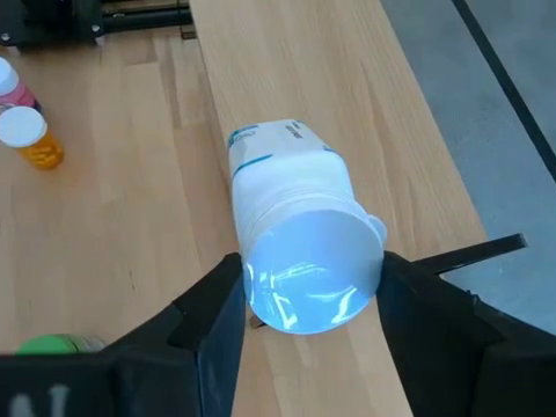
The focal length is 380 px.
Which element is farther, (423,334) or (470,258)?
(470,258)

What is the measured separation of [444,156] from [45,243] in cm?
41.3

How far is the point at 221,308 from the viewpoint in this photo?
73 mm

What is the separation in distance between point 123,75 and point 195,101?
0.101 meters

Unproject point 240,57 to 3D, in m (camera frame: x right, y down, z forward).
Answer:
(-0.035, -0.139, 0.340)

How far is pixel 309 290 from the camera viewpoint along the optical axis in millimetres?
92

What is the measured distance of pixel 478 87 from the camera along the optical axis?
1.507 metres

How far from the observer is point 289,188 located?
99mm

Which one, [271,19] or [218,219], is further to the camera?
[218,219]

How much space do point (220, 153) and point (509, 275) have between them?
120.8cm

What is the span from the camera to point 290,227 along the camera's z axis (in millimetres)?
86

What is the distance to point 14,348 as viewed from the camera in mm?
364

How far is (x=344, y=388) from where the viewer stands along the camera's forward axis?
0.393m

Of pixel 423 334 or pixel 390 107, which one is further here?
pixel 390 107

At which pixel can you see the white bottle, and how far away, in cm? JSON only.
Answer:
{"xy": [293, 232], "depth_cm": 8.6}

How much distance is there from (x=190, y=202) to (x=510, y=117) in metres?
1.504

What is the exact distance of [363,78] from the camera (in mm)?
346

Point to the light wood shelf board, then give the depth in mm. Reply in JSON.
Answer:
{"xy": [309, 70], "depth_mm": 344}

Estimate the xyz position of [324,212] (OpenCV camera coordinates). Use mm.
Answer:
(11, 1, 85)
